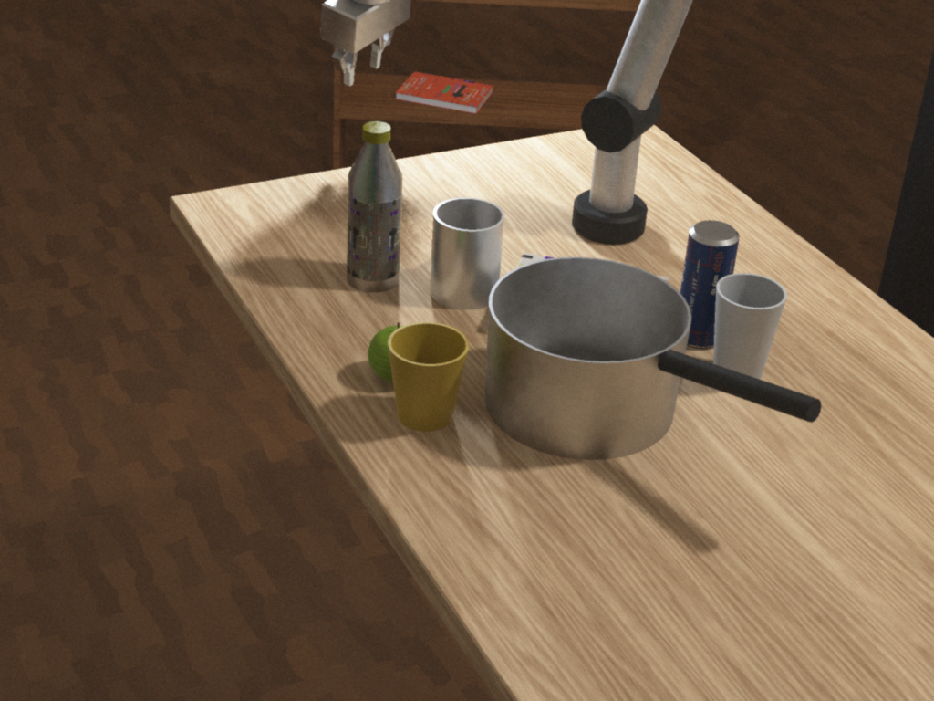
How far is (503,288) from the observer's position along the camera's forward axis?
1597mm

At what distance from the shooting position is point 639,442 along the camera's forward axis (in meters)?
1.542

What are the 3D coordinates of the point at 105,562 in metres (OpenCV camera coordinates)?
(-0.596, 0.350, 2.599)

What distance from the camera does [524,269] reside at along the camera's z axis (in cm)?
161.5

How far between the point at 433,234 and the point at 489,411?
0.249 m

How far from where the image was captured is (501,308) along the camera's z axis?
1607 millimetres

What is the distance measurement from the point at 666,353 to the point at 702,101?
2.941 m

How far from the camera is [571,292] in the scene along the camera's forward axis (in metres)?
1.655

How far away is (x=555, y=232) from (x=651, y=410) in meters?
0.447

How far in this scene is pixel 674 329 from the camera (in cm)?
160.0

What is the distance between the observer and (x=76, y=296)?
3292 millimetres

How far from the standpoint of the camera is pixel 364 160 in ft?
5.594

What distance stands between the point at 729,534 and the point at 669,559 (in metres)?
0.071

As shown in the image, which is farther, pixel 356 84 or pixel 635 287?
pixel 356 84

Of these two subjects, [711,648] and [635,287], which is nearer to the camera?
[711,648]

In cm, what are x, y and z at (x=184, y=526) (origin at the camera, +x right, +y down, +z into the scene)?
(-48.1, 29.9, 268.8)

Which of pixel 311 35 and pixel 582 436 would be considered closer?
pixel 582 436
